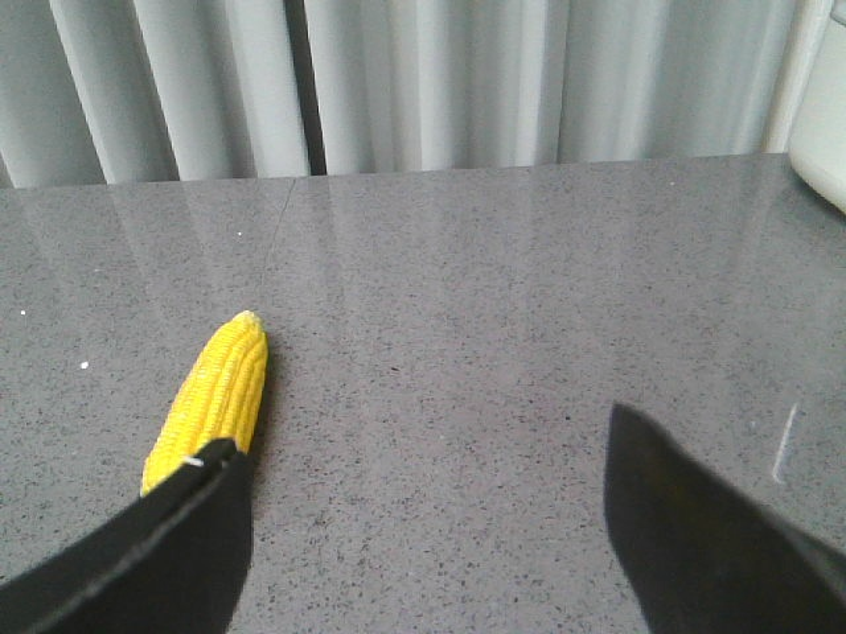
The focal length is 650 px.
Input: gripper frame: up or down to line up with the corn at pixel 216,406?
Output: down
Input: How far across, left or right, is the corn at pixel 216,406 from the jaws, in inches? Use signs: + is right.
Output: -4.8
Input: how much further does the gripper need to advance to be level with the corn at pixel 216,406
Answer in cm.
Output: 23.3
